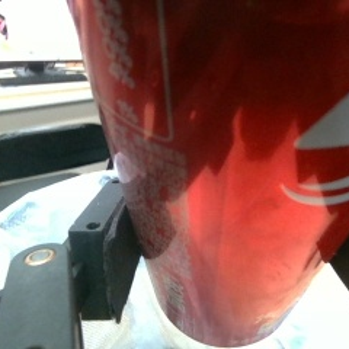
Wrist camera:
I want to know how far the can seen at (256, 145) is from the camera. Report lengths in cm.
It's roughly 4.4 cm from the lens.

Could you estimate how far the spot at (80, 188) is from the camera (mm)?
294 mm, roughly.

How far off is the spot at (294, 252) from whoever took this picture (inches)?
Looks like 2.4 in.

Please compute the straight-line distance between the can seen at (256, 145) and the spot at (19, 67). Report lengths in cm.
I'd say 193.5 cm.

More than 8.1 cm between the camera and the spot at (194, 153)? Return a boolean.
False

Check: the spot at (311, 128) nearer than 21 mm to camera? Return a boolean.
False

